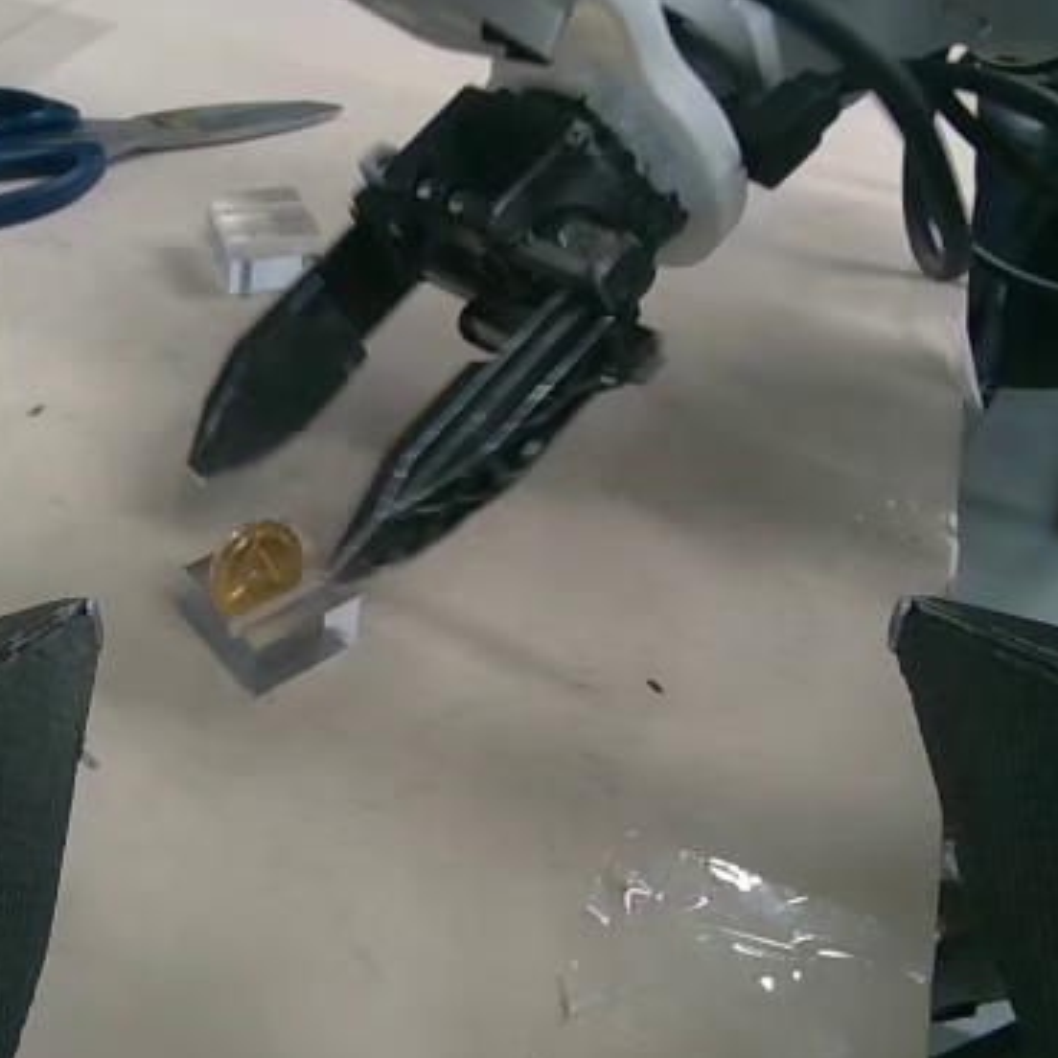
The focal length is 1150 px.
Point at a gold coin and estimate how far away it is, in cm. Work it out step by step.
Pixel: (257, 567)
Endpoints: (212, 585), (299, 542)
Apparent size = √((299 - 212)² + (585 - 542)²) = 97 px
Physical size ≈ 2.2 cm
Distance = focal length × physical size / apparent size = 1150 × 2.2 / 97 = 26.1 cm
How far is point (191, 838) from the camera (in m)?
0.227
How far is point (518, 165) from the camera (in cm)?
22.8
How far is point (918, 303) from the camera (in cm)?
39.9
